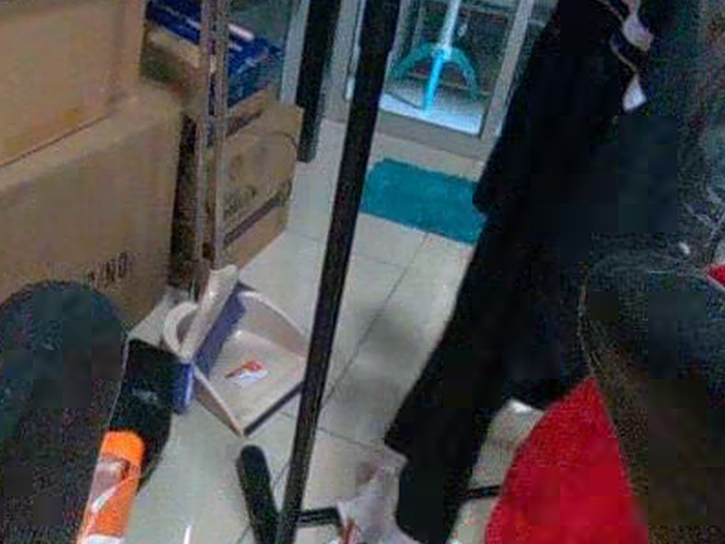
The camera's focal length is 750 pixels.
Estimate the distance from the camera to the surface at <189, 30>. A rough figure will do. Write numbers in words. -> one hundred eighteen centimetres
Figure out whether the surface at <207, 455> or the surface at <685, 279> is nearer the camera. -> the surface at <685, 279>
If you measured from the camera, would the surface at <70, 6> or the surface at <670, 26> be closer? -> the surface at <670, 26>
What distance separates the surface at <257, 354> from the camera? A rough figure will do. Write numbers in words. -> one hundred twenty centimetres
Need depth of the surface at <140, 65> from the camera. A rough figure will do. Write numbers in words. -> one hundred fifteen centimetres
